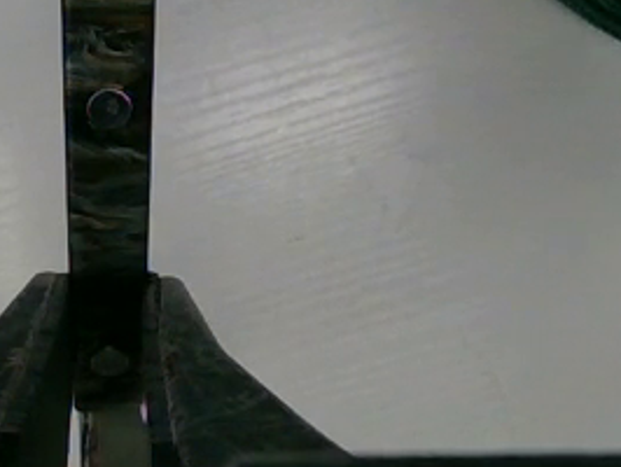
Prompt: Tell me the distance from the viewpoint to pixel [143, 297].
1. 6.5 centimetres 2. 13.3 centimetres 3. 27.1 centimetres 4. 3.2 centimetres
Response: 2

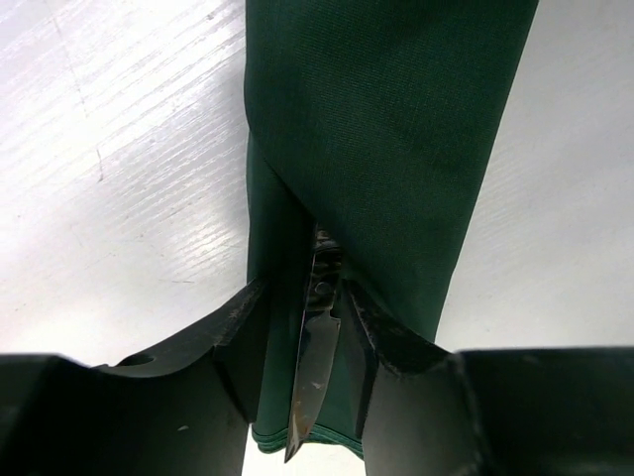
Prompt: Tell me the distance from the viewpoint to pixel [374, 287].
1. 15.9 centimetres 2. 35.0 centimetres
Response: 1

